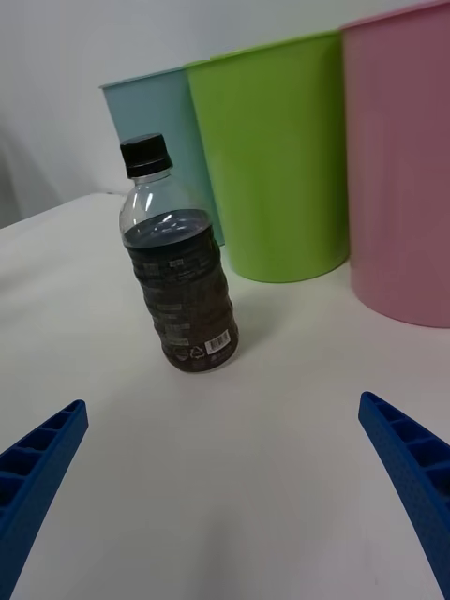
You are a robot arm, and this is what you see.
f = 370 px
From the lens, pixel (390, 369) is about 0.274 metres away.
From the lens, pixel (254, 470) is about 0.228 metres away.
Between pixel (346, 273) and pixel (328, 429), the more distant from the lens is pixel (346, 273).
